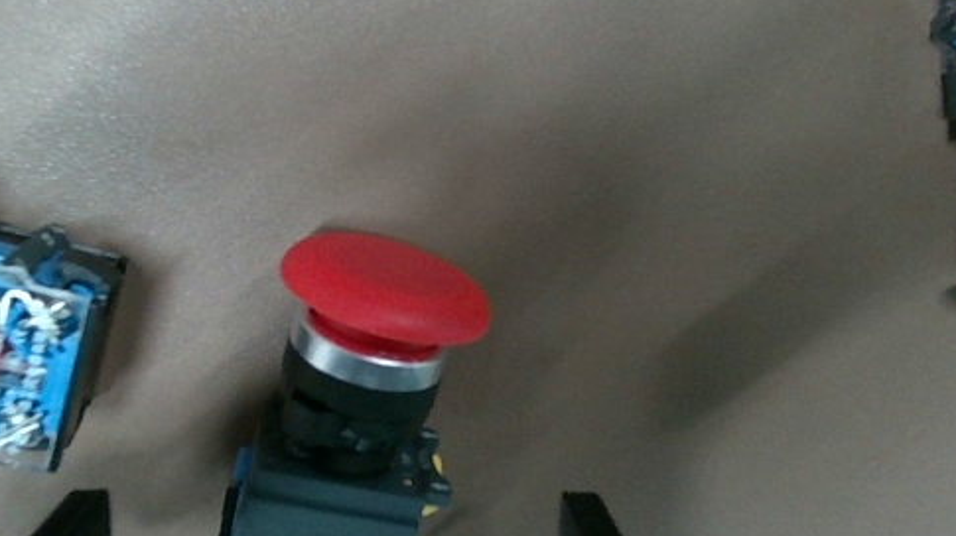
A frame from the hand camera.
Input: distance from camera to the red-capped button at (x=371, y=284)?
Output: approx. 13.3 cm
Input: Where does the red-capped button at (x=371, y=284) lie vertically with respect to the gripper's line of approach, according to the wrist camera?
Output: 5.4 cm up
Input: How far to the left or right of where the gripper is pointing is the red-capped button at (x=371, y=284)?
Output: 0.8 cm right
